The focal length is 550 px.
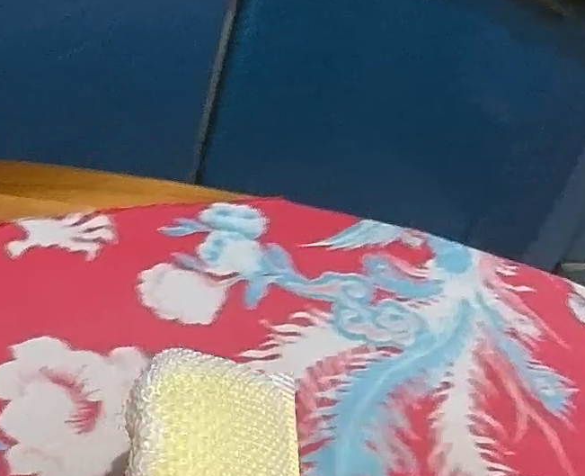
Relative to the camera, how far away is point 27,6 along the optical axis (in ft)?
1.18

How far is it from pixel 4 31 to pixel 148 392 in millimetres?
361

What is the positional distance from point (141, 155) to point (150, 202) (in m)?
0.23

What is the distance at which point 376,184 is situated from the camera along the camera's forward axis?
67.0 centimetres

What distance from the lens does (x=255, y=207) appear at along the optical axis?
304mm

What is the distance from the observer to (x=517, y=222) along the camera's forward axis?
0.90 metres

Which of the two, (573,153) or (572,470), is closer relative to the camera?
(572,470)

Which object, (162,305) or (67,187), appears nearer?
(162,305)

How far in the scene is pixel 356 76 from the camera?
0.56m

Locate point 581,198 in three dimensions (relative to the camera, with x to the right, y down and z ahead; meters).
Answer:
(0.556, -0.103, 0.969)

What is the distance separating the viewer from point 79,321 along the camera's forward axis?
198 millimetres

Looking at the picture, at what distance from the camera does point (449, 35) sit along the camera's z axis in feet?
1.91

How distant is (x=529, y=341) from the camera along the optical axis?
0.28 m

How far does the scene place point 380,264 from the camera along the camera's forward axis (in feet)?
0.96

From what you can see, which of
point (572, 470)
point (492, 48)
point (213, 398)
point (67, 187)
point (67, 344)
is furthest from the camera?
point (492, 48)

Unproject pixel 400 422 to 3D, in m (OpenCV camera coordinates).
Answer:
(0.043, 0.069, 0.204)

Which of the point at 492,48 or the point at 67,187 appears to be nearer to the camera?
the point at 67,187

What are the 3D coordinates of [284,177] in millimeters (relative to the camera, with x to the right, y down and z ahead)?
(-8, -65, 594)

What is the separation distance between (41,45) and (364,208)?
42.4 cm

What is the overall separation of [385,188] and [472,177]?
15.8 cm

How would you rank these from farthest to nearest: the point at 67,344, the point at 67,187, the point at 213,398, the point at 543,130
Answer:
the point at 543,130
the point at 67,187
the point at 67,344
the point at 213,398

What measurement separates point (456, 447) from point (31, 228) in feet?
0.68

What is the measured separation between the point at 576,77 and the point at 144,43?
629 mm
